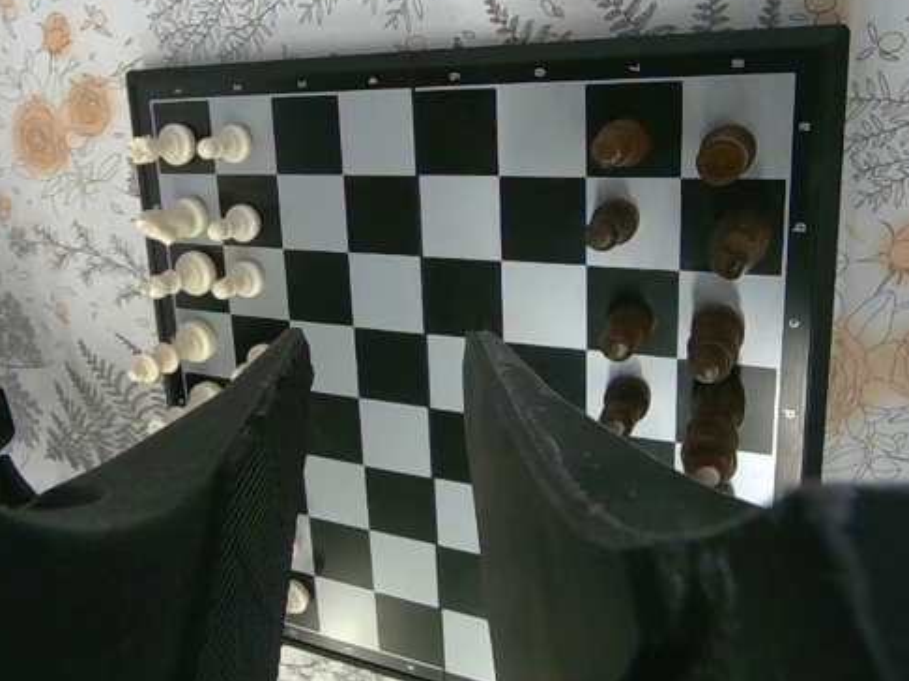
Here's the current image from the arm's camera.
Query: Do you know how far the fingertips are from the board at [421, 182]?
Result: Around 6.5 inches to the board at [421, 182].
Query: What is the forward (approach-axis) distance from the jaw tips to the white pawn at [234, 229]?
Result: Approximately 5.7 inches.
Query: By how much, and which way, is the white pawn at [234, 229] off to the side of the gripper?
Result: It's 2.6 inches left.
